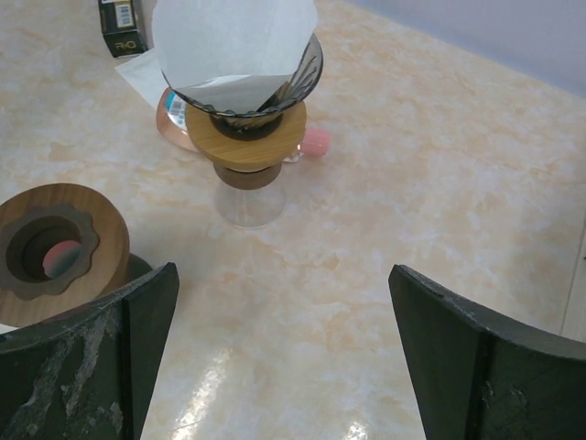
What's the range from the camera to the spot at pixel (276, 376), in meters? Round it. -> Depth: 0.35 meters.
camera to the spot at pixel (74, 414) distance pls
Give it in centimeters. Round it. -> Approximately 8 centimeters.
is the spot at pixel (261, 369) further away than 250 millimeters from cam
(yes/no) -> yes
